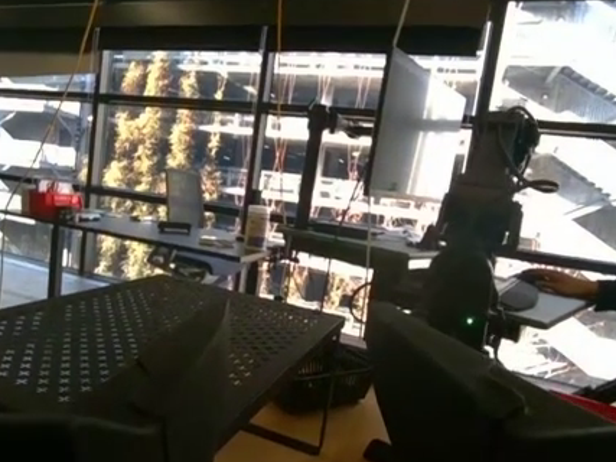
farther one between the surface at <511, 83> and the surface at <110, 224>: surface at <511, 83>
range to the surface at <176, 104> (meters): 3.56
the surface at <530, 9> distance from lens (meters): 2.98
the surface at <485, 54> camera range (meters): 3.07
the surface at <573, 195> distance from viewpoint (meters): 2.97
